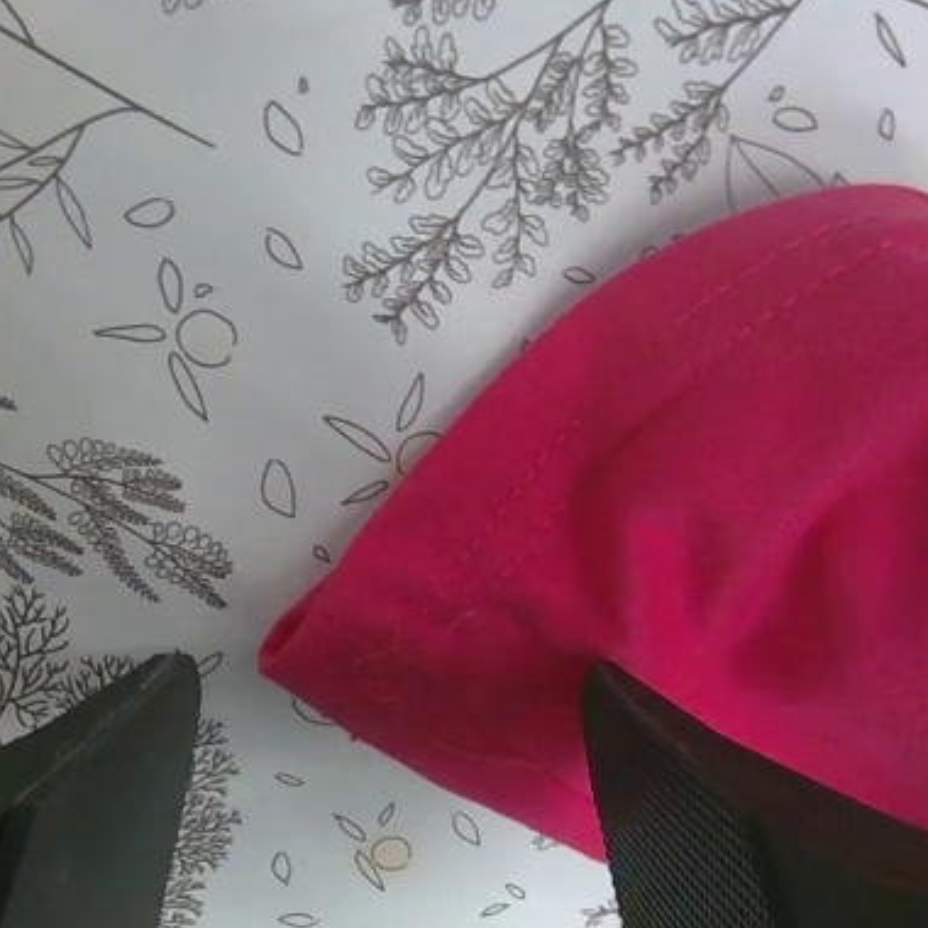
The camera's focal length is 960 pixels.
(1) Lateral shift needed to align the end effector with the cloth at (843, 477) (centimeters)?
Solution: 6.0 centimeters right
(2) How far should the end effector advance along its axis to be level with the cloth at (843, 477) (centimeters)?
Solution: 0.6 centimeters
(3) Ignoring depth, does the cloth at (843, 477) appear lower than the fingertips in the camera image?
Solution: no
